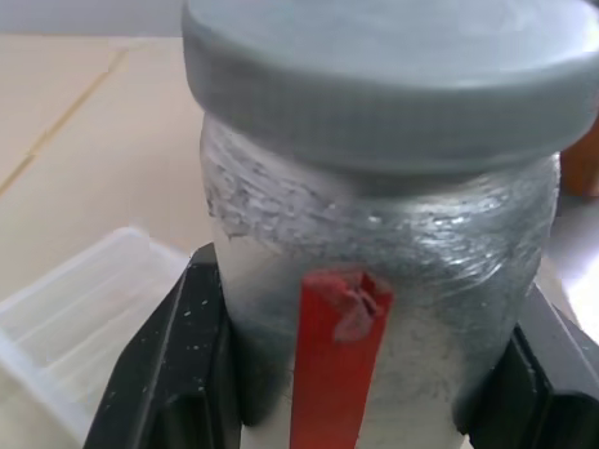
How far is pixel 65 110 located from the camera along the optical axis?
475mm

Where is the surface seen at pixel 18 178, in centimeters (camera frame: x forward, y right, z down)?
(38.2, -21.4, -3.5)

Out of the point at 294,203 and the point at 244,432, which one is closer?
the point at 294,203

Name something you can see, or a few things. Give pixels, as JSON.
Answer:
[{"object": "lid", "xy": [396, 43]}]

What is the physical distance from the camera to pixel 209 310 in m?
0.07

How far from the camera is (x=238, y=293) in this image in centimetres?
6.4

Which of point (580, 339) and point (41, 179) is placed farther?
point (41, 179)

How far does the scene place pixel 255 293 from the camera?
6.2cm

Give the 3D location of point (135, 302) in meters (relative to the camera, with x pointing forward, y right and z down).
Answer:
(0.270, -0.087, 0.042)

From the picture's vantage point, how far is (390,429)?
0.223 ft

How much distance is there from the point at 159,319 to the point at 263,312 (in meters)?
0.02

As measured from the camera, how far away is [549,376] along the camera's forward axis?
62 mm

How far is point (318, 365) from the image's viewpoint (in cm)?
6.1

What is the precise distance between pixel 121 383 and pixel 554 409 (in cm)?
5.3

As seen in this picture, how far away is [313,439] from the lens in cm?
6.9

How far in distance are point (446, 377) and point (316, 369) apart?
17mm
